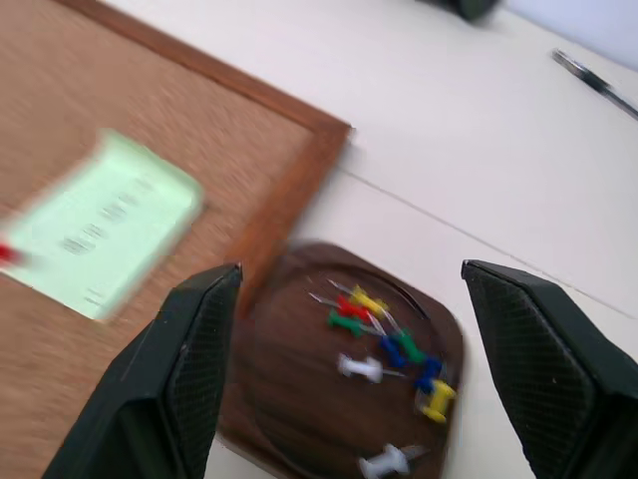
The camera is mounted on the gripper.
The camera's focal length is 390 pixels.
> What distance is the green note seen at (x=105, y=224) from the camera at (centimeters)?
15.5 centimeters
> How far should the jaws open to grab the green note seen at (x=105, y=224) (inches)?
3.0 inches
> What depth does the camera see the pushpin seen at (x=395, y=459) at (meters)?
0.135 meters
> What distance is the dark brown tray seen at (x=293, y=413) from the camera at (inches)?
5.3 inches
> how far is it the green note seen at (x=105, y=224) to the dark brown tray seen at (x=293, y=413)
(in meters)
0.103 meters
